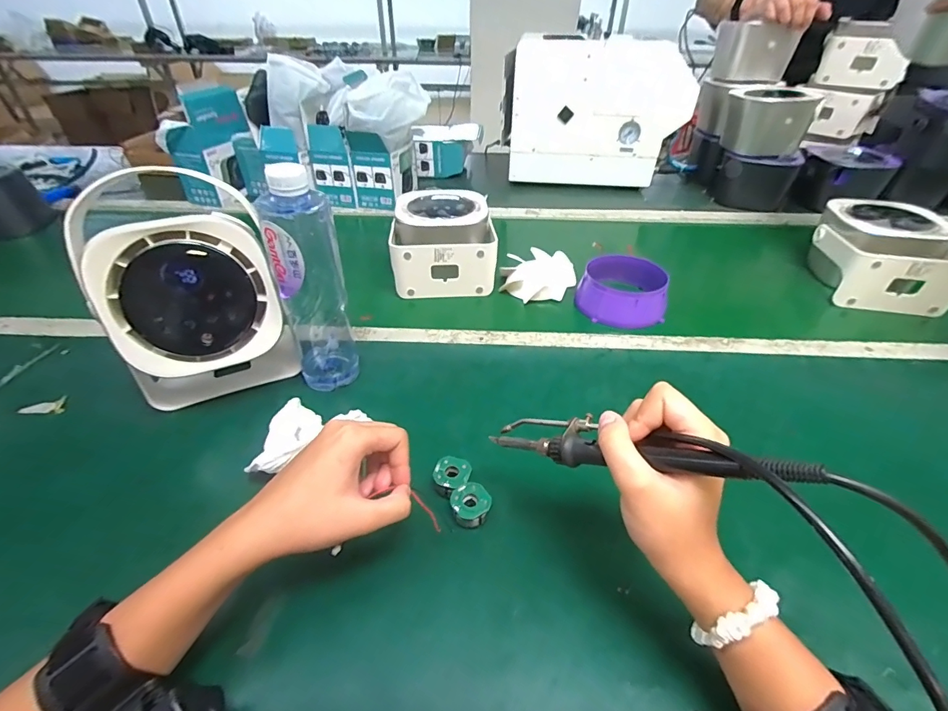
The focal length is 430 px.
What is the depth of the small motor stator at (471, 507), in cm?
35.8
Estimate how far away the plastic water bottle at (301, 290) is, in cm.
43.1
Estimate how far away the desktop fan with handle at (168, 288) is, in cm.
42.2
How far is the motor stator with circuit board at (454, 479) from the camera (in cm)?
37.8
